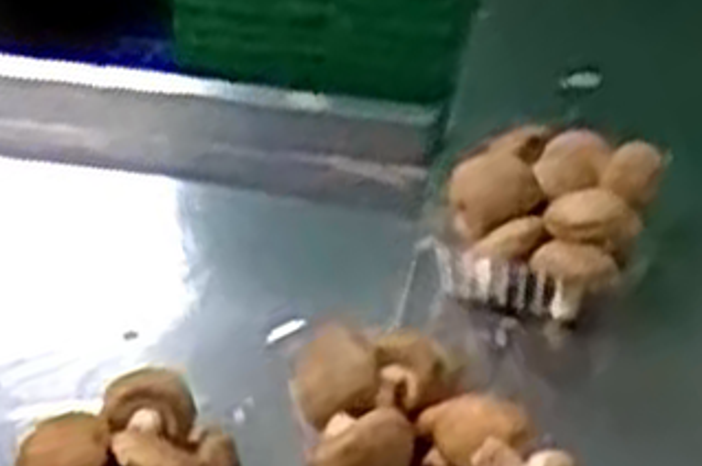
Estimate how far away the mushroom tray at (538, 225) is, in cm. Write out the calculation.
Endpoints: (442, 196), (656, 196)
True size: about 12.4 cm
Size in the image = 656 - 442 = 214 px
Focal length: about 1740 px
Distance = focal length * true size / size in the image = 1740 * 12.4 / 214 = 100.8 cm
